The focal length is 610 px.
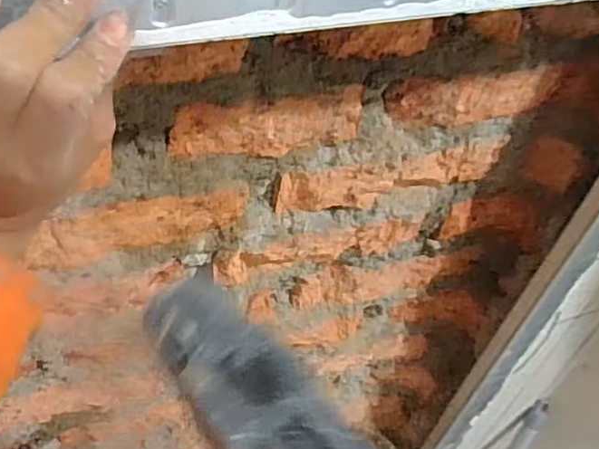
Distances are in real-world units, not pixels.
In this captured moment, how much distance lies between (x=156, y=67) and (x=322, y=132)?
13.7 cm

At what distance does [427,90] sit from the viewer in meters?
0.45

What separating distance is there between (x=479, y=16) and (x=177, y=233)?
0.26 metres

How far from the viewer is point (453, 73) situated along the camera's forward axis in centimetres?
44.9

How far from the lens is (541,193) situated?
0.58m

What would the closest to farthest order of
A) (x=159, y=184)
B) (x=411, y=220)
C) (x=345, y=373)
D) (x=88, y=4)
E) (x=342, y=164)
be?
(x=88, y=4), (x=159, y=184), (x=342, y=164), (x=411, y=220), (x=345, y=373)

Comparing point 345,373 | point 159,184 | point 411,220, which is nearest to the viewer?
point 159,184

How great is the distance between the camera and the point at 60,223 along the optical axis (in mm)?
372

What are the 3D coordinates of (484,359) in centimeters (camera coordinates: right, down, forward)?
(17.9, 13.5, 65.3)

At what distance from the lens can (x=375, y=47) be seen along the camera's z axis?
40.6 cm

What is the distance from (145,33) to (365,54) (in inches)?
8.28

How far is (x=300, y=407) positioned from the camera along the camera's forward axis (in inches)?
7.87

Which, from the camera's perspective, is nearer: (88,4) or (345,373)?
(88,4)

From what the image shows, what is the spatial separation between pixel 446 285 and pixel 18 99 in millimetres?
549

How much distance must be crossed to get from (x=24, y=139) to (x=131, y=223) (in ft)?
0.66

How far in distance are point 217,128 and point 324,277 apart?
22.8 cm

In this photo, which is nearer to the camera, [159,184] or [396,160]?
[159,184]

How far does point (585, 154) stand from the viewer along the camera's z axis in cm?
53.6

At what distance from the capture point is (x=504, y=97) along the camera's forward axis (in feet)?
1.59

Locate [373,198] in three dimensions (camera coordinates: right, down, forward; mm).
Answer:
(56, -21, 507)

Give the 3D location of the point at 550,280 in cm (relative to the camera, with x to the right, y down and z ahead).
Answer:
(20.9, 4.7, 56.9)

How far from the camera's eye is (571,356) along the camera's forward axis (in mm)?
770

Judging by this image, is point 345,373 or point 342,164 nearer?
point 342,164
